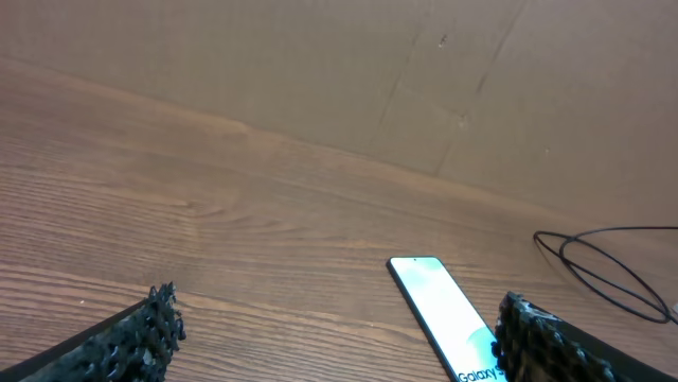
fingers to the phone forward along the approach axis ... 0.168 m
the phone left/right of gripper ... right
